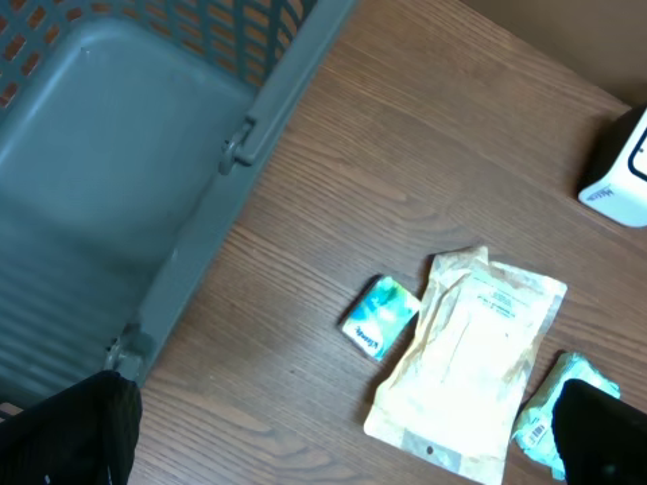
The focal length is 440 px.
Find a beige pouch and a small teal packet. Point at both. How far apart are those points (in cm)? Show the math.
Beige pouch: at (449, 396), depth ~ 43.6 cm
Small teal packet: at (386, 309), depth ~ 44.0 cm
Gap in the image plane ~ 10.8 cm
Depth gap = 44.0 - 43.6 = 0.4 cm
Total distance = sqrt(gap in the image plane**2 + depth gap**2) = sqrt(10.8**2 + 0.4**2) = 10.8 cm
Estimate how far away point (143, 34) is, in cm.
43.0
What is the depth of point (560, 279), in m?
0.504
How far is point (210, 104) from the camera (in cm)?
44.3
